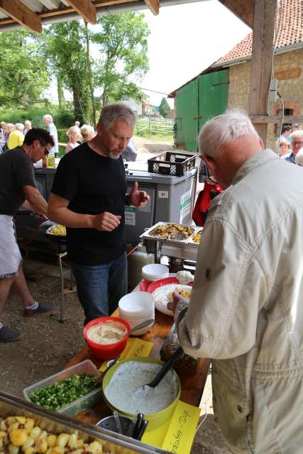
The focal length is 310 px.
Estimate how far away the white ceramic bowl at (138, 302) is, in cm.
171.1
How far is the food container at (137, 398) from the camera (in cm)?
111.7
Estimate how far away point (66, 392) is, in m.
1.217
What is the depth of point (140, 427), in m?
0.996
